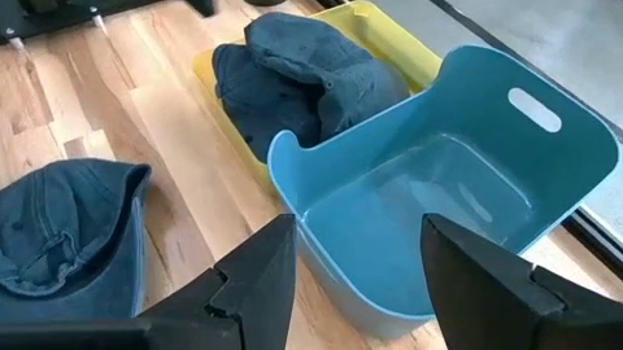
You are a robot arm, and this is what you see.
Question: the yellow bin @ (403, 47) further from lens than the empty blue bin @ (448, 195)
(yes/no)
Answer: yes

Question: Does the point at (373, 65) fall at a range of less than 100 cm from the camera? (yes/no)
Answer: yes

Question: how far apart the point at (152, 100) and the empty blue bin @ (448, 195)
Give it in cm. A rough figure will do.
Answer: 37 cm

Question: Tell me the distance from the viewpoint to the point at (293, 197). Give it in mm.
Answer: 398 mm

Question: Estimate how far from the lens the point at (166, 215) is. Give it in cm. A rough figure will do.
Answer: 43 cm

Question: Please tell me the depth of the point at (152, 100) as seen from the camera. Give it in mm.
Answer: 528 mm

